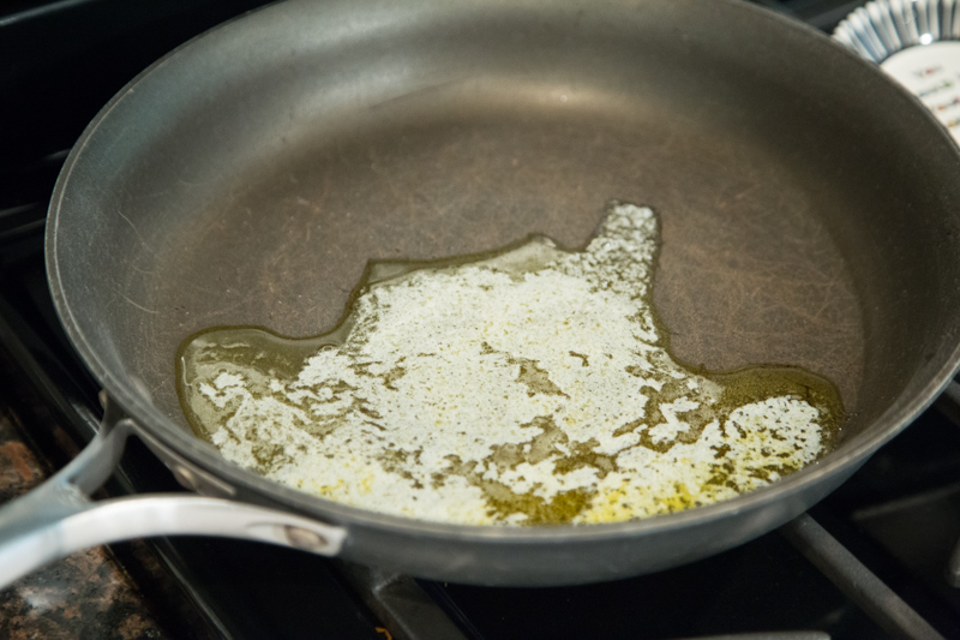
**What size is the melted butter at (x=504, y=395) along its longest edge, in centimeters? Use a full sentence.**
From one end to the other, the melted butter at (x=504, y=395) is roughly 20.5 cm.

